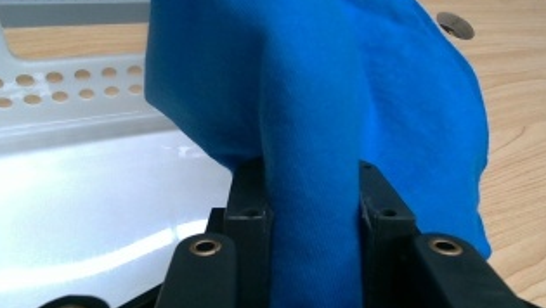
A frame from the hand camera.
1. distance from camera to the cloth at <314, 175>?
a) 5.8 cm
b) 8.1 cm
b
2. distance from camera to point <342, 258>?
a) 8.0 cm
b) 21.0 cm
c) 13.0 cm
a
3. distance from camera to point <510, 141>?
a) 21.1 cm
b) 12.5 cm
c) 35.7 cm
c
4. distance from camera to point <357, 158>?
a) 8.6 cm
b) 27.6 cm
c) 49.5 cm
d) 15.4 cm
a
